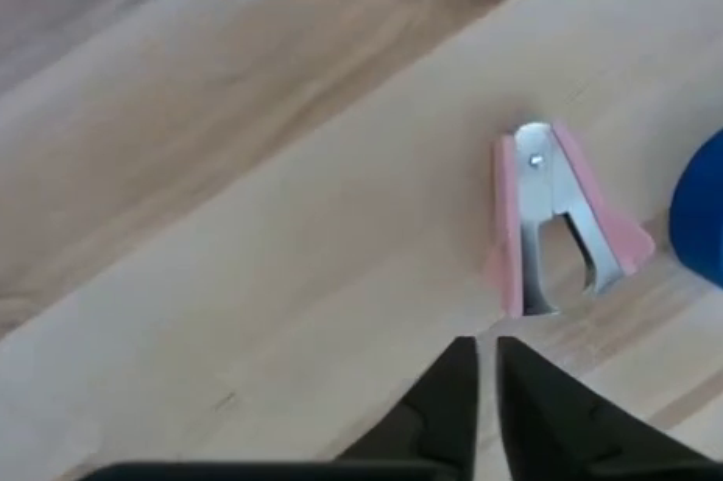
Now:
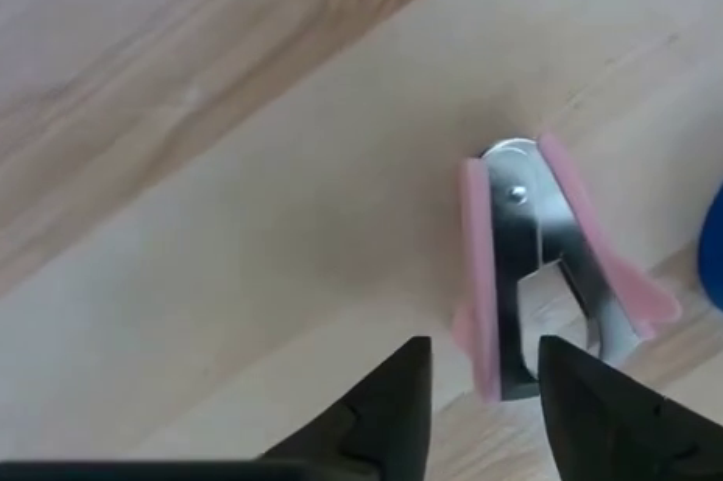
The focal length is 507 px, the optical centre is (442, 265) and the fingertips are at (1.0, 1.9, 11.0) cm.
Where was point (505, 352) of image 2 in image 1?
[528, 276]
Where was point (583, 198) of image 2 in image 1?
[584, 167]
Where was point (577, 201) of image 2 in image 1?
[579, 170]
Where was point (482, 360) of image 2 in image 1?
[508, 284]
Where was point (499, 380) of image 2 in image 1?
[522, 299]
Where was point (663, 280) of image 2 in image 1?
[643, 229]
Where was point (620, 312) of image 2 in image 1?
[609, 251]
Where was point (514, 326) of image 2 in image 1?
[533, 260]
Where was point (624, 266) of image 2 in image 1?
[614, 215]
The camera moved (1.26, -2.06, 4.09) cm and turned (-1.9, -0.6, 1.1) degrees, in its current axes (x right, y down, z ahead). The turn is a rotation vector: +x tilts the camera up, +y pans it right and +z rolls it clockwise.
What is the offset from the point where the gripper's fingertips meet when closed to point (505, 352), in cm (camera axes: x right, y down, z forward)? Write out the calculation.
Same point in image 1: (528, 276)
Lens distortion: small
Corrected for the turn = (528, 276) rotated by (1.9, 0.6, -1.1) degrees = (533, 257)
Parallax in y = 257 − 352 = -95 px
Pixels from centre = 257 − 265 = -8 px
Depth = (focal length × move down − pixels from centre × move ahead) / parallax = (507 × (-2.06) − (-8) × 4.09) / (-95) = (-1044.42 − (-32.72)) / (-95) = -1011.7 / (-95) = 10.6 cm
Right of the camera = (x − centre x) × depth / focal length = (505 − 442) × 10.6 / 507 = 1.3 cm
Down from the camera = (y − centre y) × depth / focal length = (352 − 265) × 10.6 / 507 = 1.8 cm
Offset = (right, down, depth) − fingertips = (1.3, 1.8, 10.6) − (1.0, 1.9, 11.0) = (0.3, -0.1, -0.4) cm
Between the fingers? yes
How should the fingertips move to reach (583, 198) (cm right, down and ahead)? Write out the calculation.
Same point in image 1: (584, 167)
Lens distortion: small
Corrected for the turn = (584, 167) rotated by (1.9, 0.6, -1.1) degrees = (589, 146)
Parallax in y = 146 − 198 = -52 px
Pixels from centre = 146 − 265 = -119 px
Depth = (focal length × move down − pixels from centre × move ahead) / parallax = (507 × (-2.06) − (-119) × 4.09) / (-52) = (-1044.42 − (-486.71)) / (-52) = -557.71 / (-52) = 10.7 cm
Right of the camera = (x − centre x) × depth / focal length = (583 − 442) × 10.7 / 507 = 3.0 cm
Down from the camera = (y − centre y) × depth / focal length = (198 − 265) × 10.7 / 507 = -1.4 cm
Offset = (right, down, depth) − fingertips = (3.0, -1.4, 10.7) − (1.0, 1.9, 11.0) = (2.0, -3.3, -0.3) cm
Between the fingers? no
